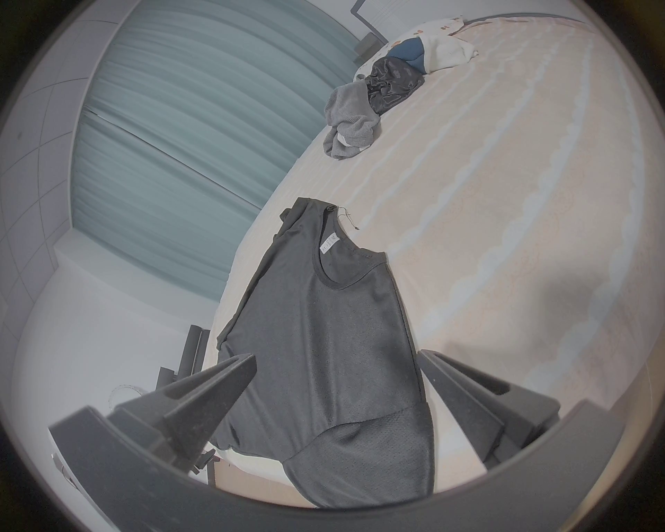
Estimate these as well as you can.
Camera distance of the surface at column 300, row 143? Around 49.9 in.
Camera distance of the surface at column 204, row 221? Around 60.4 in.
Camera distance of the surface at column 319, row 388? Around 6.6 in.
